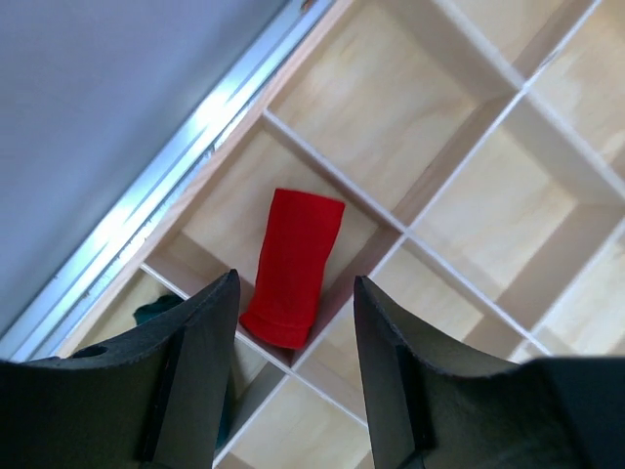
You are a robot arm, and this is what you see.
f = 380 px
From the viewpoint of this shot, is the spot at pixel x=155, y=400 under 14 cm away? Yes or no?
Yes.
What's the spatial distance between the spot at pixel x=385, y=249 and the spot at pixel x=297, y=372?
Estimated: 9.2 cm.
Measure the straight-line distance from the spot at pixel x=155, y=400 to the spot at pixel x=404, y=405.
Estimated: 4.6 cm.
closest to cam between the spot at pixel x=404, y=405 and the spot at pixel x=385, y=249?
Closer: the spot at pixel x=404, y=405
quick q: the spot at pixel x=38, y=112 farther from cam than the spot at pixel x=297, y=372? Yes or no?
No.
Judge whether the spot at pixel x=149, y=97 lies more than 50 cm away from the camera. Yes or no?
No.
